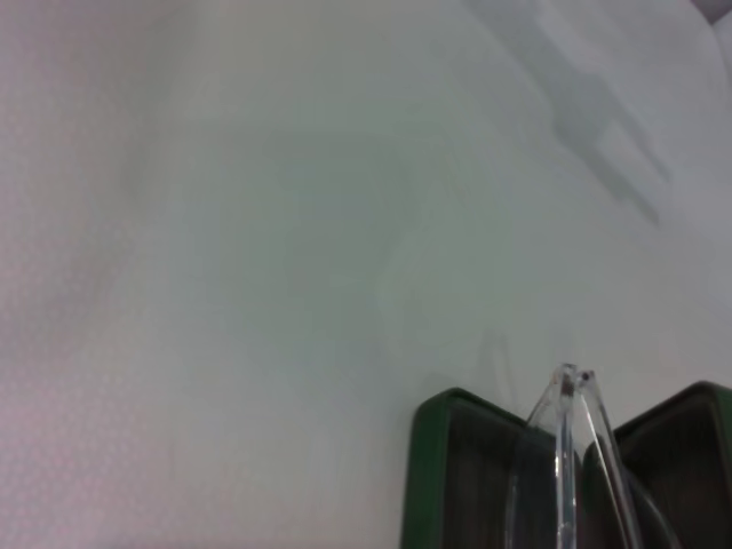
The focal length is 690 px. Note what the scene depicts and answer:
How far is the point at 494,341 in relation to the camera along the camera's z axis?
0.277 metres

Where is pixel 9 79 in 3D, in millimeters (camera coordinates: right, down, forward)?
(-99, -53, 190)

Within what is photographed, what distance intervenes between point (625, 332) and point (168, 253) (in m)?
0.241

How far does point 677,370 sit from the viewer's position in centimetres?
36.8

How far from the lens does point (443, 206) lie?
0.967ft

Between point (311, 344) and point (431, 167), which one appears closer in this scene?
point (311, 344)

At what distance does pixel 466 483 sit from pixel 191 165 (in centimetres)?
13.0

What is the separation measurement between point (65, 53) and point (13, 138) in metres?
0.037

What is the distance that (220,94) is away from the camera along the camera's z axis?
0.785 ft

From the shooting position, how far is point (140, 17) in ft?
0.758

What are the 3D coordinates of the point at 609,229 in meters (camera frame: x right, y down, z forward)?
(0.130, -0.026, 0.386)

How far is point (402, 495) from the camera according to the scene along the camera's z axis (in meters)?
0.214

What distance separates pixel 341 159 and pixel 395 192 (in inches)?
1.06

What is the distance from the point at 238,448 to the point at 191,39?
143 mm

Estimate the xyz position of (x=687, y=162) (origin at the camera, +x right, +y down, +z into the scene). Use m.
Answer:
(0.228, -0.082, 0.507)

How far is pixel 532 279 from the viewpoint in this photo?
315 mm

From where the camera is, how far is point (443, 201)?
0.296m

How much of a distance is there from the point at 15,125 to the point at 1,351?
6.4 centimetres

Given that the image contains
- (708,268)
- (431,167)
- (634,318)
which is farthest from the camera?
(708,268)

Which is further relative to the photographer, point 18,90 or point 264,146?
point 264,146

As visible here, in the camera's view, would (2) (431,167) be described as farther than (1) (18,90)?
Yes

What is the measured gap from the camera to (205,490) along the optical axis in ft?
0.573

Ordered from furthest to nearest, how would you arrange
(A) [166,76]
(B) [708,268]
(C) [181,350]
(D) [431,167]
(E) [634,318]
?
(B) [708,268] → (E) [634,318] → (D) [431,167] → (A) [166,76] → (C) [181,350]
